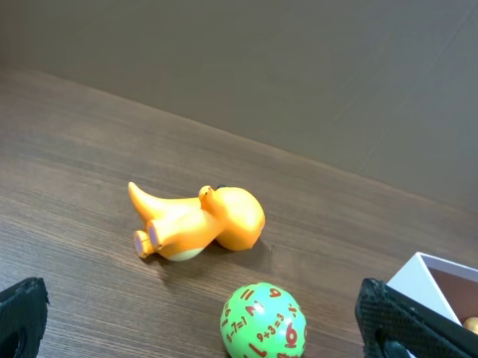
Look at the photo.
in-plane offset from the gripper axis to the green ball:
1.7in to the right and 4.7in down
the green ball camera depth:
8.8in
